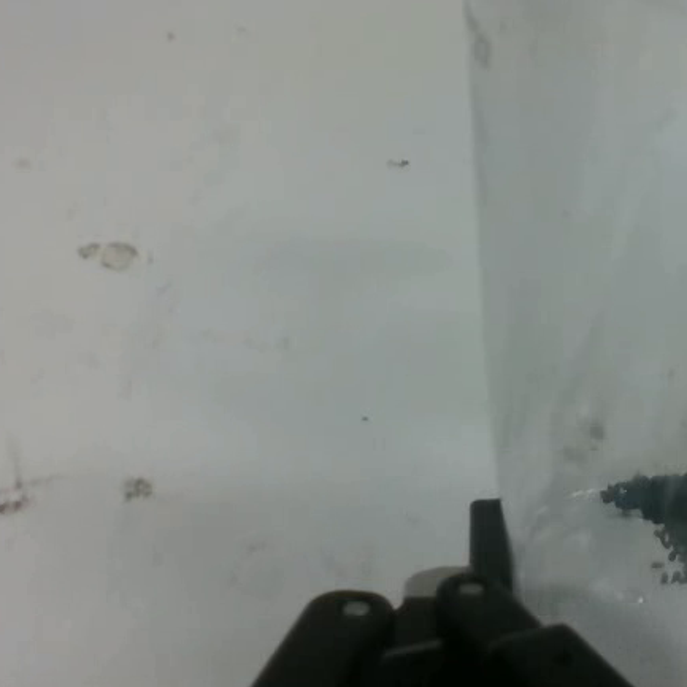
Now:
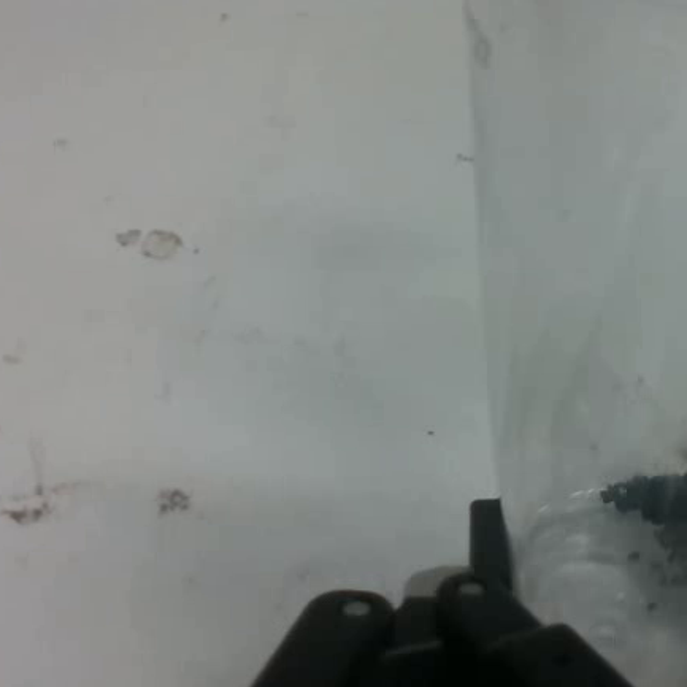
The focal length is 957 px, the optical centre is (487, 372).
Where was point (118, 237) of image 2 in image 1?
[79, 250]
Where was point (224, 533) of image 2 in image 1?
[186, 518]
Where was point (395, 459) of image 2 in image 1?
[338, 445]
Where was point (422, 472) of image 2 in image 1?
[362, 456]
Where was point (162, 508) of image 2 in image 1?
[129, 498]
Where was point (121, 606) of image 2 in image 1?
[96, 586]
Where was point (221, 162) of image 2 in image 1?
[172, 175]
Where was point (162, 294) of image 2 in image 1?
[122, 302]
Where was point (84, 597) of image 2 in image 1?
[63, 579]
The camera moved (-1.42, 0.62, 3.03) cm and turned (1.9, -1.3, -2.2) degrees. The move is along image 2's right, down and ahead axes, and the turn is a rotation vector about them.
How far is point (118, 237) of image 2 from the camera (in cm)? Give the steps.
Match in image 1: (79, 250)
Lens distortion: small
Corrected for the turn = (79, 250) rotated by (-1.9, 1.3, 2.2) degrees = (110, 268)
Shift in y = 268 − 237 = 31 px
Pixels from centre = 268 − 372 = -104 px
Depth = (focal length × move down − pixels from centre × move ahead) / shift = (957 × 0.62 − (-104) × 3.03) / 31 = (593.34 − (-315.12)) / 31 = 908.46 / 31 = 29.3 cm
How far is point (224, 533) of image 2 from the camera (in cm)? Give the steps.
Match in image 1: (186, 518)
Lens distortion: small
Corrected for the turn = (186, 518) rotated by (-1.9, 1.3, 2.2) degrees = (202, 538)
Shift in x = 202 − 224 = -22 px
Pixels from centre = 202 − 487 = -285 px
Depth = (focal length × move right − pixels from centre × move ahead) / shift = (957 × (-1.42) − (-285) × 3.03) / (-22) = (-1358.94 − (-863.55)) / (-22) = -495.39 / (-22) = 22.5 cm
